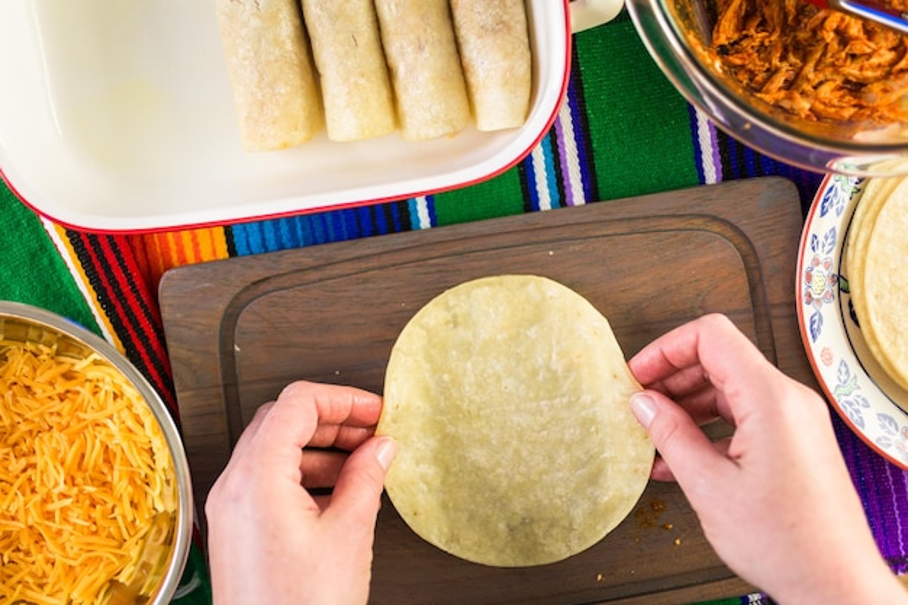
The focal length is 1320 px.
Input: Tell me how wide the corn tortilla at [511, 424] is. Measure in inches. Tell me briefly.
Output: The real-world width of the corn tortilla at [511, 424] is close to 6.0 inches.
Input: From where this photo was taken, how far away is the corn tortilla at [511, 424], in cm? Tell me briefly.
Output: The distance between the lens and the corn tortilla at [511, 424] is 69.8 centimeters.
